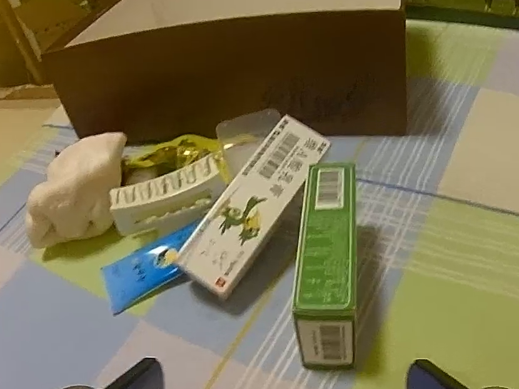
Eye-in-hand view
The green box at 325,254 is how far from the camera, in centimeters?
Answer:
23.9
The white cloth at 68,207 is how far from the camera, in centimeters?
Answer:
32.3
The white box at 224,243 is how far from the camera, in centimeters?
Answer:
28.4
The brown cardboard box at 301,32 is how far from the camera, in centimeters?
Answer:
32.9
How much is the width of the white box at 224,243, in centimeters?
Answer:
3.9
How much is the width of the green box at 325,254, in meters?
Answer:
0.030
